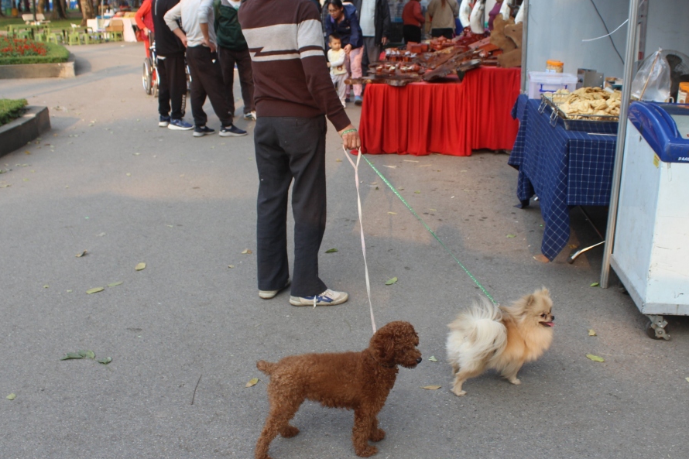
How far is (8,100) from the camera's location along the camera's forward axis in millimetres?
10326

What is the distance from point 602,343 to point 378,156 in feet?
16.0

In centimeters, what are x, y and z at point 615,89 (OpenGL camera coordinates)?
(260, 134, -629)

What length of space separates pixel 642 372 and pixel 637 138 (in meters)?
1.43

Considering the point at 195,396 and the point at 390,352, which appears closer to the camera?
the point at 390,352

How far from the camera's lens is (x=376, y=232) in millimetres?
5778

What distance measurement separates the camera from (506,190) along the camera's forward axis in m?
6.95

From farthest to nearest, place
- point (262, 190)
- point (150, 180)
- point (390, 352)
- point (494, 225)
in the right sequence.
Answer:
point (150, 180), point (494, 225), point (262, 190), point (390, 352)

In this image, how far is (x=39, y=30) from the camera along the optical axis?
87.4 ft

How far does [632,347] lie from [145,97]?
1146cm

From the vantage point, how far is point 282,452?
3.06m

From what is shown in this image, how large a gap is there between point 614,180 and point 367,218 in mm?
2384

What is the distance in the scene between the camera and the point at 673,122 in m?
3.71

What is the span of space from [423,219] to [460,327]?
2785mm

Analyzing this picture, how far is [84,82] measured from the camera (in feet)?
50.7

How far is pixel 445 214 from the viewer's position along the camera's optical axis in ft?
20.3

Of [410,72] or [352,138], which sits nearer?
[352,138]

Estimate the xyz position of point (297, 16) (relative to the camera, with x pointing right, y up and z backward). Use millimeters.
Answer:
(-257, 1172, -3700)

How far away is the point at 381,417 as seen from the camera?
328cm

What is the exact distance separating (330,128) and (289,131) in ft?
22.3

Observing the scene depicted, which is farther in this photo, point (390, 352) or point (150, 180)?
point (150, 180)

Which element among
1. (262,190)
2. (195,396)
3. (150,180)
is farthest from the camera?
(150,180)

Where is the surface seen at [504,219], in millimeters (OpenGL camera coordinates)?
(1448, 91, -6049)
